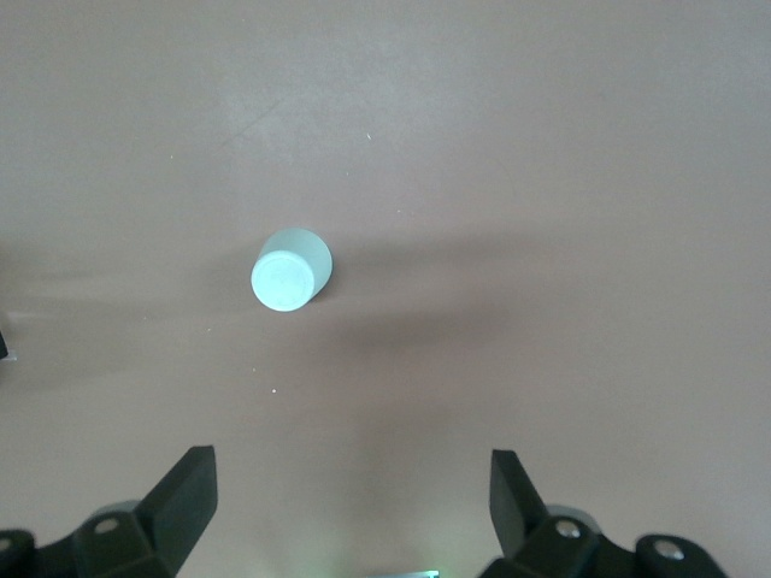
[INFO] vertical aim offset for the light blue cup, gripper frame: Up by 5 cm
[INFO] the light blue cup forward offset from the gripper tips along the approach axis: 26 cm
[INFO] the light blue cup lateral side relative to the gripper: Left
